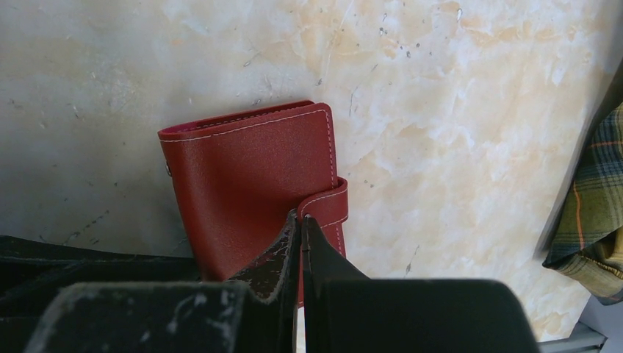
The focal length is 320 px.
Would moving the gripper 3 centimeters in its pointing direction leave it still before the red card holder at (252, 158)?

no

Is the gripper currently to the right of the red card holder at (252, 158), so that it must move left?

yes

